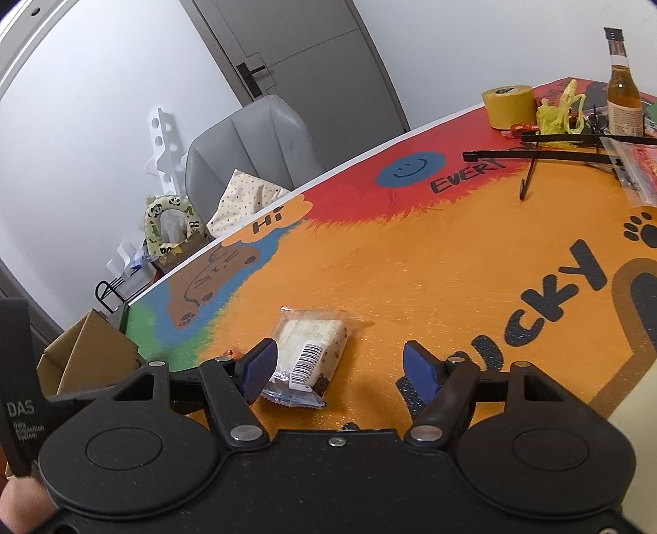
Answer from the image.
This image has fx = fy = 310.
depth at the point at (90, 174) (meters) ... 1.514
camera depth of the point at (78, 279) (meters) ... 1.870
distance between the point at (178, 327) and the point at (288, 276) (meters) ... 0.169
